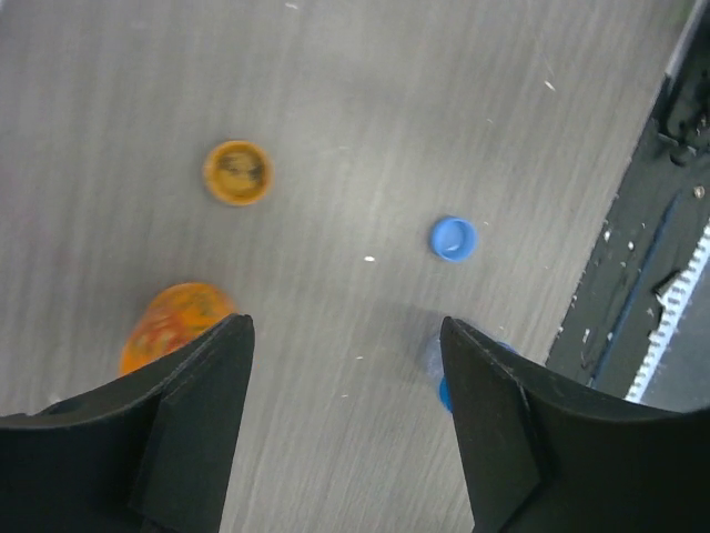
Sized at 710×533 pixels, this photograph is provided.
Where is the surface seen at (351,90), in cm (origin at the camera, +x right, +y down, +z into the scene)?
(-0.3, -11.9, 28.9)

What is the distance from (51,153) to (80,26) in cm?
7.5

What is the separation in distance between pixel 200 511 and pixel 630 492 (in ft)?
0.294

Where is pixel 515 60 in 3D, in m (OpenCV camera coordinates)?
(0.114, -0.150, 0.310)

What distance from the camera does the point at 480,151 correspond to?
0.323 meters

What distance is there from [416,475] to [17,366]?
32.4 cm

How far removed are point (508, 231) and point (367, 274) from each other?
119mm

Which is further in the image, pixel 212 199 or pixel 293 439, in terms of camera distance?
pixel 293 439

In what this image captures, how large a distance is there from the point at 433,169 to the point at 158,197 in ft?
0.622

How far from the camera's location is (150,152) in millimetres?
271

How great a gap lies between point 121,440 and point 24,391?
0.302m

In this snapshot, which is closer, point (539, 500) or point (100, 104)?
point (539, 500)

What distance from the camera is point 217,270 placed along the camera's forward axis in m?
0.301

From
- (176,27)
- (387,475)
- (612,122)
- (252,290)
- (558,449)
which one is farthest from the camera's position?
(387,475)

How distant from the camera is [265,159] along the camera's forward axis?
0.281 metres

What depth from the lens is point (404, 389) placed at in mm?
364

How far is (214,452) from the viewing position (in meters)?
0.108

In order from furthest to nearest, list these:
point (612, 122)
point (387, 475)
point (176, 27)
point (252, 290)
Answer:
point (387, 475), point (612, 122), point (252, 290), point (176, 27)

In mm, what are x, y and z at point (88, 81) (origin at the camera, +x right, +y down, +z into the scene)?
(-157, -110, 253)

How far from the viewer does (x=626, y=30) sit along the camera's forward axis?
1.066 ft

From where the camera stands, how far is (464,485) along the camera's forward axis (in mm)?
409

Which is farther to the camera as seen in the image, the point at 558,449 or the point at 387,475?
the point at 387,475

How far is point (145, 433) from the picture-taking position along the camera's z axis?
74 millimetres
